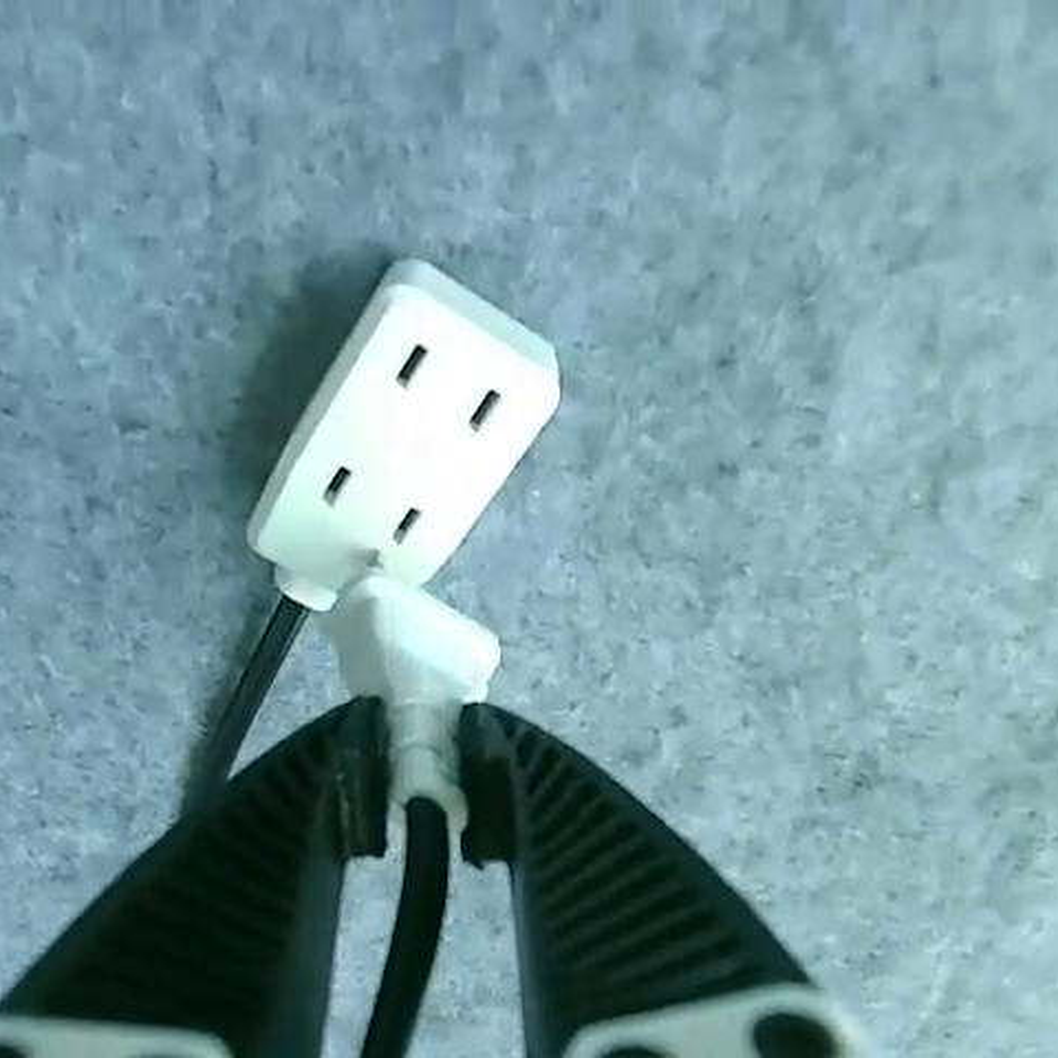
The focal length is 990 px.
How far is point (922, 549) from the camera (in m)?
0.165
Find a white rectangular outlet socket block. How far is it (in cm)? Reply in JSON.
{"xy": [439, 391], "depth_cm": 13.7}
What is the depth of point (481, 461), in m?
0.141
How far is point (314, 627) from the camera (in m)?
0.173
